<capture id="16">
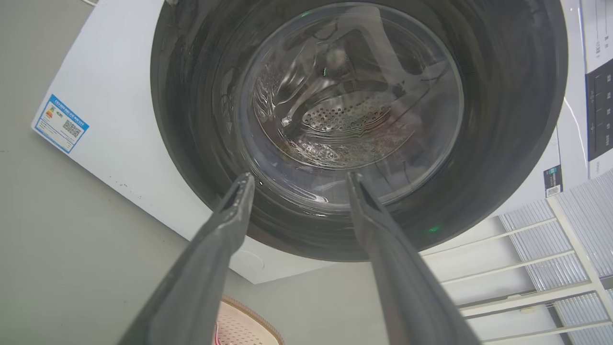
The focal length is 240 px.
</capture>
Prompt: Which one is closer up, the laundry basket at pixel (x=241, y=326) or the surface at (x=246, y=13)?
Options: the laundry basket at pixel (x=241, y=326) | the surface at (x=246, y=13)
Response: the surface at (x=246, y=13)

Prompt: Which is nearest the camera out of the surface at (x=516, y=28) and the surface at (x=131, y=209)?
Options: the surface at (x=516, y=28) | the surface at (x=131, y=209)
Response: the surface at (x=516, y=28)

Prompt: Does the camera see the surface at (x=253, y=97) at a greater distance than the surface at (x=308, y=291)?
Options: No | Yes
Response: No

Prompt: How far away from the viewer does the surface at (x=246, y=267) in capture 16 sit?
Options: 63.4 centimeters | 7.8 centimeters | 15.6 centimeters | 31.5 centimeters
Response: 63.4 centimeters

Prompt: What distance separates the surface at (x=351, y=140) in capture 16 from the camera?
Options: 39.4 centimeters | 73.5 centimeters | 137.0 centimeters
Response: 39.4 centimeters

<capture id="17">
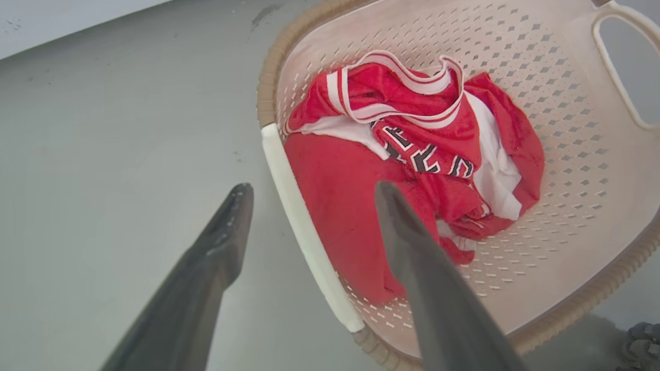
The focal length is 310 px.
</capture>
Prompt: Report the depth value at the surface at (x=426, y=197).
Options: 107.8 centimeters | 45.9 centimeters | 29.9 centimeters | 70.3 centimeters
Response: 29.9 centimeters

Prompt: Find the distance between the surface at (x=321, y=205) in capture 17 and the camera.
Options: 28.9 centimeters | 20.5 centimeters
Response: 28.9 centimeters

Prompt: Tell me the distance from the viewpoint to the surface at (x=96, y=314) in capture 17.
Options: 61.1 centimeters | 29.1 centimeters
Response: 29.1 centimeters

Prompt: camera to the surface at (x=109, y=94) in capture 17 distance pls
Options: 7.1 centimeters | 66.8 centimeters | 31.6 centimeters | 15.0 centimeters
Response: 31.6 centimeters

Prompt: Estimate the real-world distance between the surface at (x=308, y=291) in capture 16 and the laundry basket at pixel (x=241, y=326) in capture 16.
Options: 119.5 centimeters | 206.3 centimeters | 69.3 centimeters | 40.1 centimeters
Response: 40.1 centimeters

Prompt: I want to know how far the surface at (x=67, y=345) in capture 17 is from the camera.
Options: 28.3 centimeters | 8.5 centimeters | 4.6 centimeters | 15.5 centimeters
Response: 28.3 centimeters

